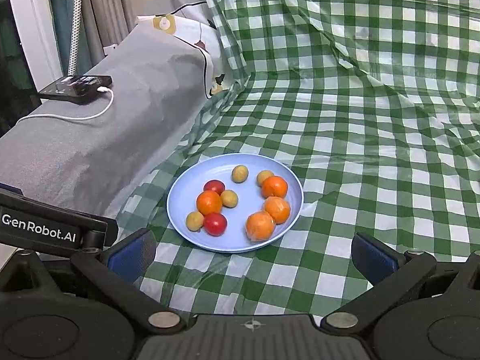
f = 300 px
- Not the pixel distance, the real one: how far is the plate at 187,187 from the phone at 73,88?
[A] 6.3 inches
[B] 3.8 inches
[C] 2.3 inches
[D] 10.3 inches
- D
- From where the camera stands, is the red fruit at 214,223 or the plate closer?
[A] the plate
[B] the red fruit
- B
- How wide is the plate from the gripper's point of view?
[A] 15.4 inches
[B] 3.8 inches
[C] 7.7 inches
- C
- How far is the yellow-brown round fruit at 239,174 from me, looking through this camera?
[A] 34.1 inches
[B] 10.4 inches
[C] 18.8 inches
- C
